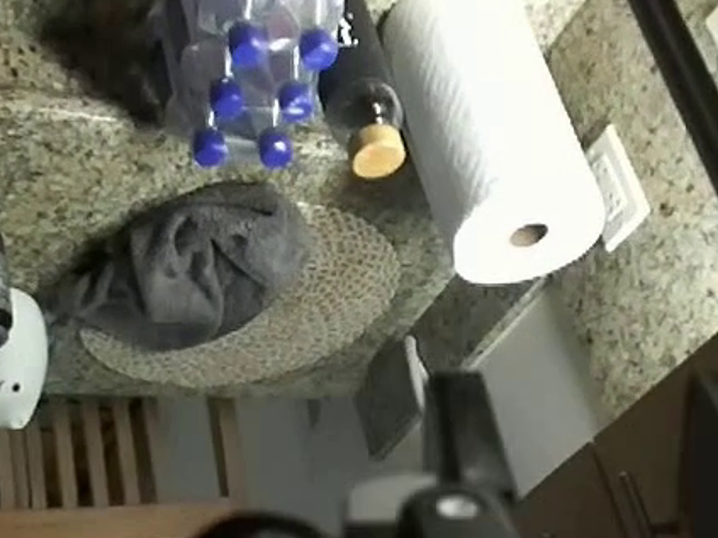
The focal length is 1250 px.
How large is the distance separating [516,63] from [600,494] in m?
0.508

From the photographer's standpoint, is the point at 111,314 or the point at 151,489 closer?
the point at 111,314

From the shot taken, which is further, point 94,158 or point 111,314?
point 111,314

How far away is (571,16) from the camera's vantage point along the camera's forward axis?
1.342 m

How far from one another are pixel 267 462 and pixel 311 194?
2.685 feet

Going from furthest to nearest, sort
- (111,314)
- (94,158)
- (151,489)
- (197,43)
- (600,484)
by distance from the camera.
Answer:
(151,489) → (111,314) → (94,158) → (197,43) → (600,484)

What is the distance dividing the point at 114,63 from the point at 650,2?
3.016 ft

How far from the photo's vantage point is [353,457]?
174.2 cm

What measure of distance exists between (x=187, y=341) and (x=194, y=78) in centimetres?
39.1

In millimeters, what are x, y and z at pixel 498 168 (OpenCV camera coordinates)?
(125, -89, 1125)

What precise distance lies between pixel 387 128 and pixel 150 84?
23.9 centimetres

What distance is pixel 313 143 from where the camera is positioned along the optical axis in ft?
4.007

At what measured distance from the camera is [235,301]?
1.319m

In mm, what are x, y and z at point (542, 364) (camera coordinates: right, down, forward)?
(205, 107, 1383)

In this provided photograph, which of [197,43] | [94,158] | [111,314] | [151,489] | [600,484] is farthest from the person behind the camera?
[151,489]

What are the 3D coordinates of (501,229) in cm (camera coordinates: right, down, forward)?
(13.1, -3.5, 114.8)

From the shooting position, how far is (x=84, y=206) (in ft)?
4.065

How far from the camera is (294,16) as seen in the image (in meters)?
1.041

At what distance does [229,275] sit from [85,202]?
0.163m

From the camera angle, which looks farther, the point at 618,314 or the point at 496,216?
the point at 618,314

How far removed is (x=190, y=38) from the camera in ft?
3.479

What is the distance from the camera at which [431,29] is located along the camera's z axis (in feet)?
4.017

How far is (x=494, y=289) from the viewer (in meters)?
1.445
